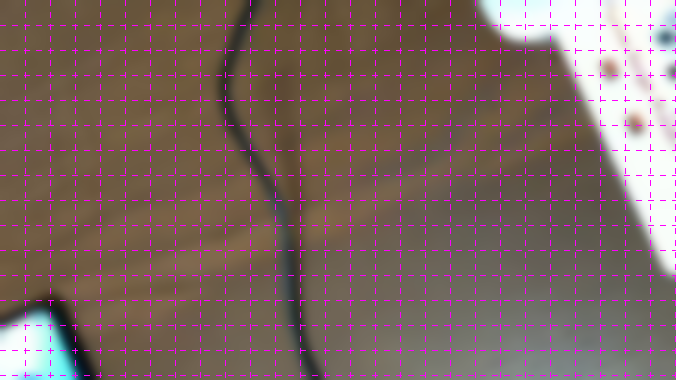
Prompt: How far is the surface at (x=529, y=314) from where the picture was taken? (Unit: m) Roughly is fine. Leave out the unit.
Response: 0.34

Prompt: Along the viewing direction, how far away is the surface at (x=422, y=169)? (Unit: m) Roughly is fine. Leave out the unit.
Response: 0.35

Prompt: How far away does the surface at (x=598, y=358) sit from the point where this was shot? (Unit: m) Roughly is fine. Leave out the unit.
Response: 0.33

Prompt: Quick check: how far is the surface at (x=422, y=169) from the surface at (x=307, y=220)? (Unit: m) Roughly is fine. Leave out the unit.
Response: 0.06

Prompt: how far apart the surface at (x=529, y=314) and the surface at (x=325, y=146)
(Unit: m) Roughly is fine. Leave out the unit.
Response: 0.12

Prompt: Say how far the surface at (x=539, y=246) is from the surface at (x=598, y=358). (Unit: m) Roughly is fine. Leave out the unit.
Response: 0.05

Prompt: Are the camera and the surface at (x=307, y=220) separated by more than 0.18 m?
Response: yes

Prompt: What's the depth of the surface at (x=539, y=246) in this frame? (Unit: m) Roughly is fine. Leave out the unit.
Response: 0.34

